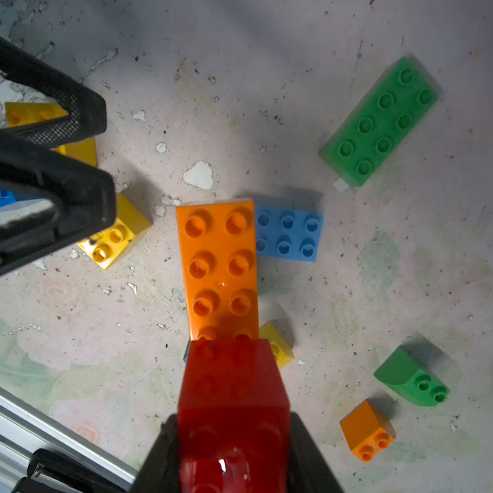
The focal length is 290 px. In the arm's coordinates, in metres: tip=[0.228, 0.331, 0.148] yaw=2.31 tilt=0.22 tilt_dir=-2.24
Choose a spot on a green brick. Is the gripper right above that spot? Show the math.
Green brick: at (402, 96)
Going straight down, the gripper lands at: (228, 425)
Offset right in the image ≈ 0.099 m
Offset up in the image ≈ 0.120 m
Image right, in the arm's axes = (cos(yaw), sin(yaw)) = (cos(2.31), sin(2.31)) = (-0.674, 0.739)
Image up, in the arm's axes = (-sin(yaw), cos(yaw)) = (-0.739, -0.674)
Move = offset right · image right + offset up · image up = 0.099 · (-0.674, 0.739) + 0.120 · (-0.739, -0.674) = (-0.155, -0.008) m
New position = tip + move = (0.228, 0.331) + (-0.155, -0.008) = (0.073, 0.323) m
Distance to move = √((-0.155)² + (-0.008)²) = 0.155 m
Lined up (within 0.02 m)? 0.155 ≥ 0.02, so no
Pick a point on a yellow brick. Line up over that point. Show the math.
Yellow brick: at (286, 351)
Going straight down, the gripper lands at: (228, 425)
Offset right in the image ≈ 0.039 m
Offset up in the image ≈ -0.041 m, after correcting for the viewing angle (in raw pixels, the point is above the landing spot)
Image right, in the arm's axes = (cos(yaw), sin(yaw)) = (cos(2.31), sin(2.31)) = (-0.674, 0.739)
Image up, in the arm's axes = (-sin(yaw), cos(yaw)) = (-0.739, -0.674)
Move = offset right · image right + offset up · image up = 0.039 · (-0.674, 0.739) + (-0.041) · (-0.739, -0.674) = (0.004, 0.056) m
New position = tip + move = (0.228, 0.331) + (0.004, 0.056) = (0.232, 0.387) m
Distance to move = √(0.004² + 0.056²) = 0.056 m
Lined up before moving (within 0.02 m)? 0.056 ≥ 0.02, so no
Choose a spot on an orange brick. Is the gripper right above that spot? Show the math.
Orange brick: at (368, 428)
Going straight down, the gripper lands at: (228, 425)
Offset right in the image ≈ 0.108 m
Offset up in the image ≈ -0.105 m
Image right, in the arm's axes = (cos(yaw), sin(yaw)) = (cos(2.31), sin(2.31)) = (-0.674, 0.739)
Image up, in the arm's axes = (-sin(yaw), cos(yaw)) = (-0.739, -0.674)
Move = offset right · image right + offset up · image up = 0.108 · (-0.674, 0.739) + (-0.105) · (-0.739, -0.674) = (0.005, 0.151) m
New position = tip + move = (0.228, 0.331) + (0.005, 0.151) = (0.233, 0.482) m
Distance to move = √(0.005² + 0.151²) = 0.151 m
Lined up (within 0.02 m)? 0.151 ≥ 0.02, so no
